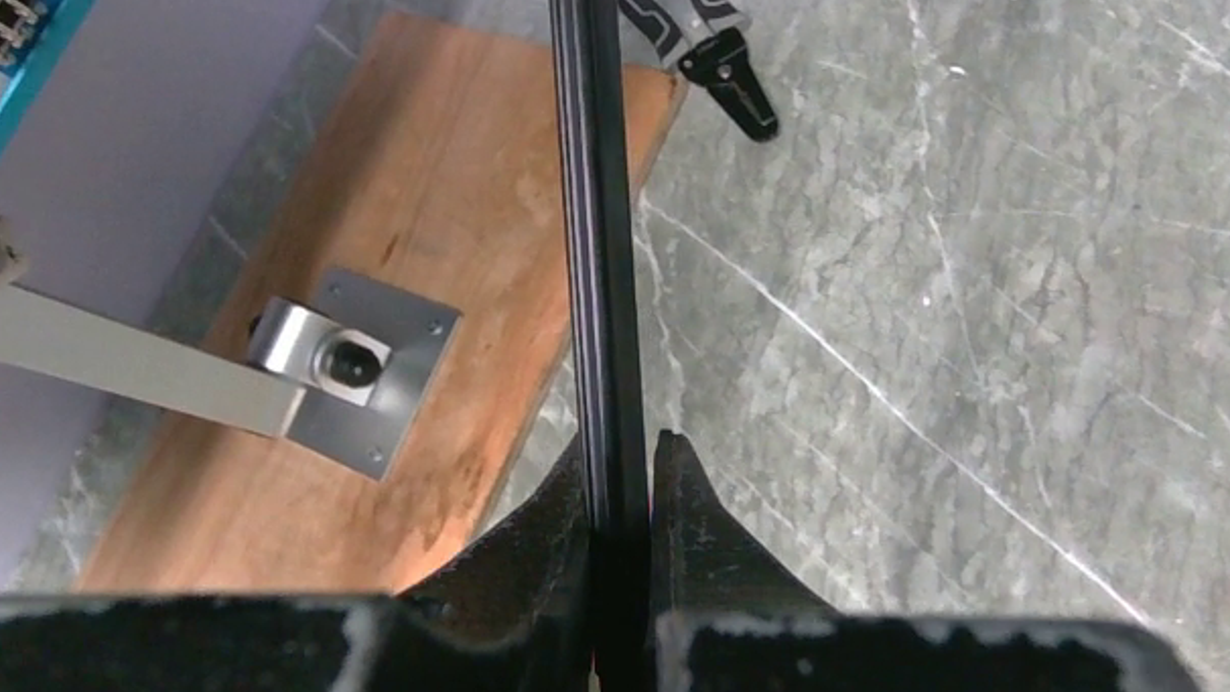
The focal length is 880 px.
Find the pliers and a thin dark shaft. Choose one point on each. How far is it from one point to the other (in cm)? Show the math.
Pliers: at (711, 55), depth ≈ 49.6 cm
Thin dark shaft: at (622, 512), depth ≈ 10.1 cm
Offset across the image ≈ 18.5 cm
Depth offset = 49.6 − 10.1 = 39.5 cm
Total distance = √(offset across the image² + depth offset²) = √(18.5² + 39.5²) = 43.6 cm
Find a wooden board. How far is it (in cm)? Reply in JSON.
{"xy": [423, 208], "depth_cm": 51.2}
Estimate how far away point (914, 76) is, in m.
0.464
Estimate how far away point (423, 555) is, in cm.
44.6
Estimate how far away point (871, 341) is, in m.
0.428
